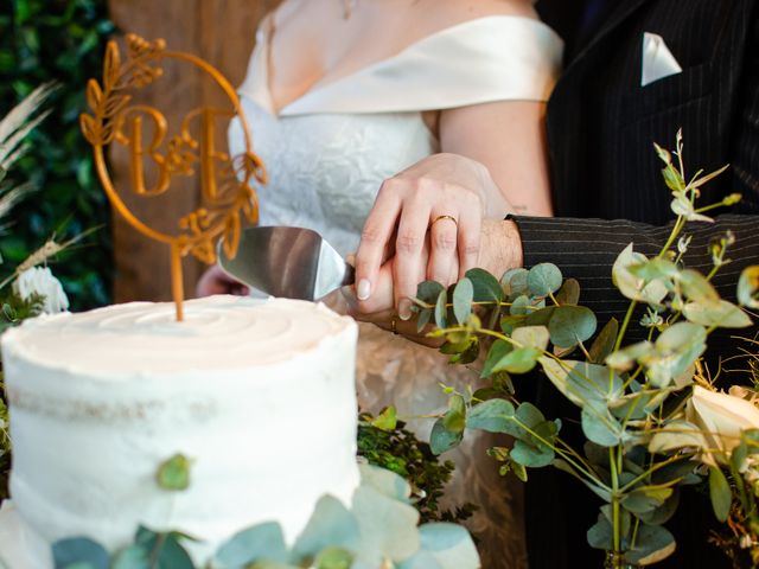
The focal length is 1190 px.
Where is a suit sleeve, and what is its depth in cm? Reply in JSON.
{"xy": [613, 236], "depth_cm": 108.4}
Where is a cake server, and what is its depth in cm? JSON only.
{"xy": [287, 262], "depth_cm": 101.9}
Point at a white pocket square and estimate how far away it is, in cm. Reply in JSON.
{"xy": [657, 59], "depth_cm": 131.4}
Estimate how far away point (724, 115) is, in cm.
124.7
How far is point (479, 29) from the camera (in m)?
1.41
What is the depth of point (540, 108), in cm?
141.7
